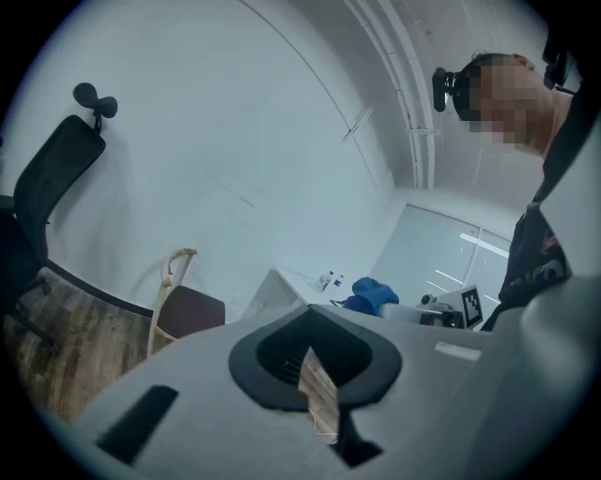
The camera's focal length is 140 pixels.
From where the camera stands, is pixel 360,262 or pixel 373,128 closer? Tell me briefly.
Looks like pixel 373,128.
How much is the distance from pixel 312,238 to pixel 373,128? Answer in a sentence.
The distance is about 1.45 metres.
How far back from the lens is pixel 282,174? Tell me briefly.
About 0.91 metres.
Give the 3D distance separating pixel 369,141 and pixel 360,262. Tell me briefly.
Best guess: 1.50 metres.
